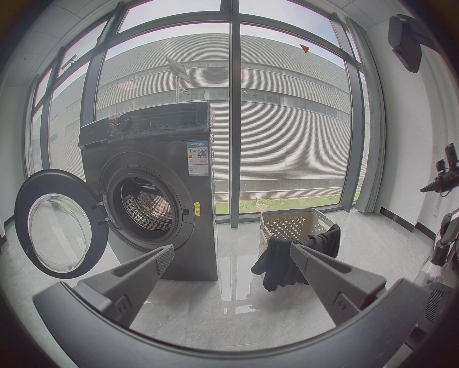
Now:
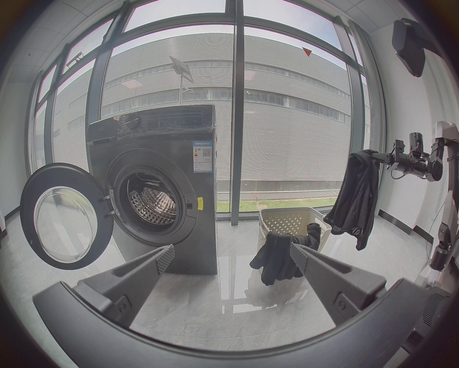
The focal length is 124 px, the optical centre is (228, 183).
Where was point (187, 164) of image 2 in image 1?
[182, 167]
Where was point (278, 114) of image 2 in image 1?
[276, 113]
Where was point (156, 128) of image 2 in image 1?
[148, 129]
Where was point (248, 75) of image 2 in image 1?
[245, 75]
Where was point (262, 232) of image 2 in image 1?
[264, 236]
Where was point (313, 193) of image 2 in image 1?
[313, 192]
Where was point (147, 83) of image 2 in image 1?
[142, 84]
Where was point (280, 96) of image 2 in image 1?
[278, 95]
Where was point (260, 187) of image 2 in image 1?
[260, 188]
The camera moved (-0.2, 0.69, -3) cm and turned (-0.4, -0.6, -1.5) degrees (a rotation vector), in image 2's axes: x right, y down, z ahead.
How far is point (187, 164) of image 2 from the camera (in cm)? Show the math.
Match in image 1: (182, 167)
Lens distortion: small
Without the rotation = (182, 167) rotated by (0.4, 0.6, 1.5) degrees = (184, 165)
Parallax in x = 184 − 187 = -3 px, too small to triangulate
Estimated depth ≈ 42.0 cm
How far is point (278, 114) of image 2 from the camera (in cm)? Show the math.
Match in image 1: (276, 113)
Lens distortion: too large to triangulate
Estimated depth ≈ 97.2 cm
